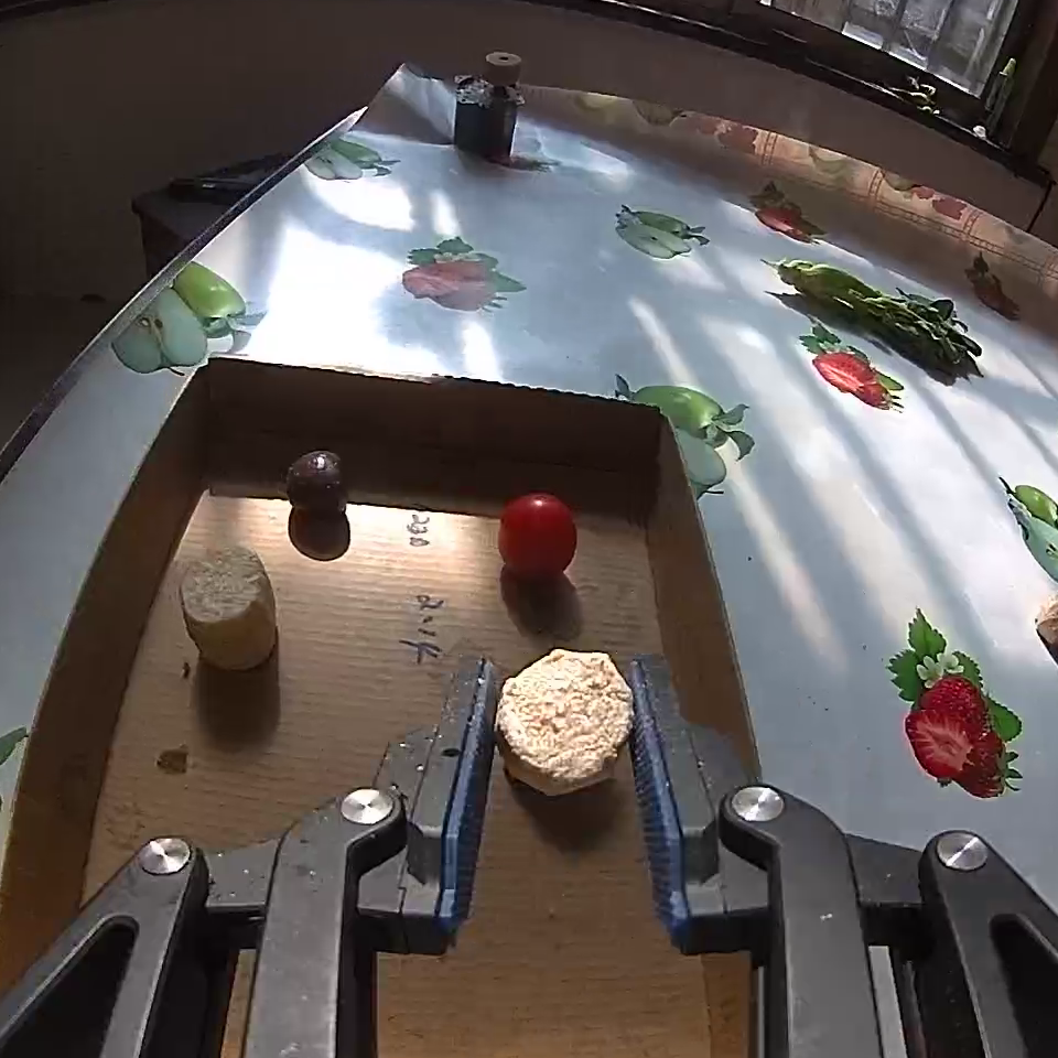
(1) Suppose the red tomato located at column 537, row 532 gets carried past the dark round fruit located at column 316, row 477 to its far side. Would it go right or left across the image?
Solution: left
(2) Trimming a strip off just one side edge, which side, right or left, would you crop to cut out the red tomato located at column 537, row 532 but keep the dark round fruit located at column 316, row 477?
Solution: right
